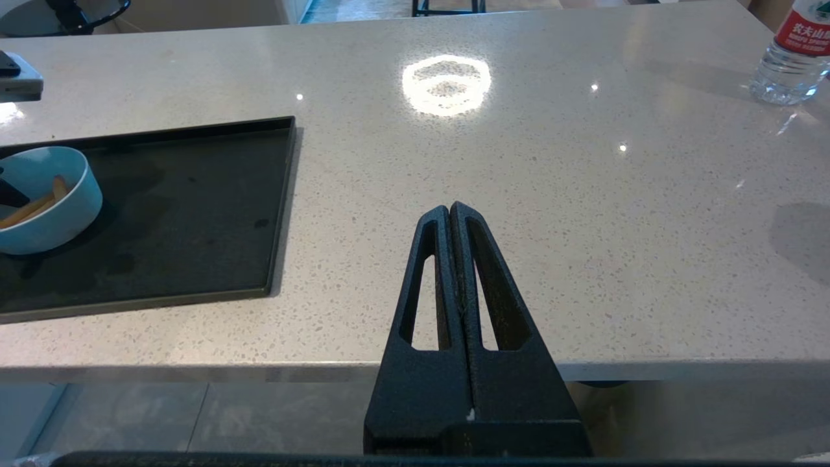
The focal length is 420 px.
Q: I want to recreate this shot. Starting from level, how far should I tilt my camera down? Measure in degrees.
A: 50°
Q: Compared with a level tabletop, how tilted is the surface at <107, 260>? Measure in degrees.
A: 1°
